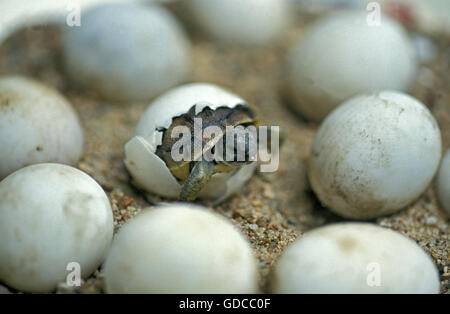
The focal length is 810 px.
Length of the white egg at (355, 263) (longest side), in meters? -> 0.038 m
